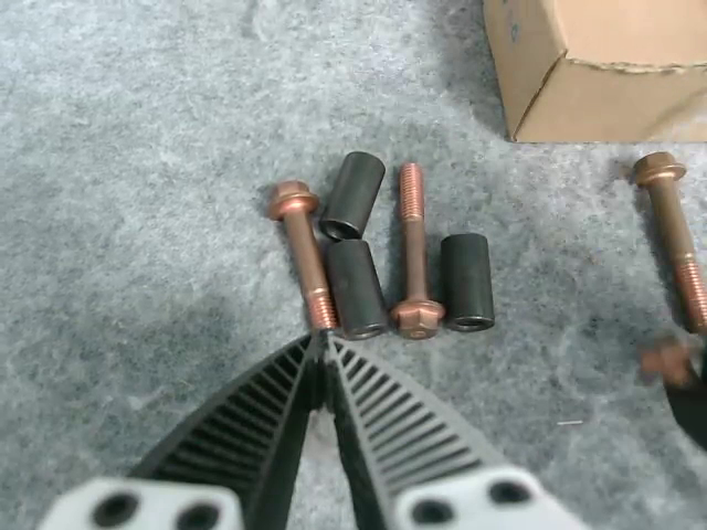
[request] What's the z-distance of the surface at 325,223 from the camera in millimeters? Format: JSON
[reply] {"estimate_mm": 190}
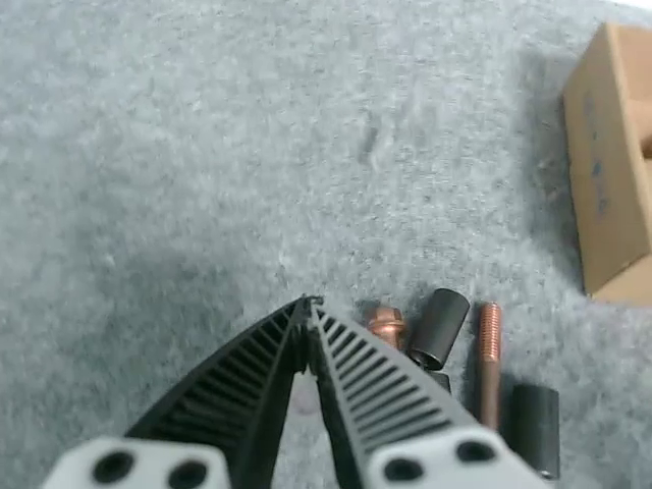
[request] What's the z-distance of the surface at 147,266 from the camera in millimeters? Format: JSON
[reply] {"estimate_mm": 233}
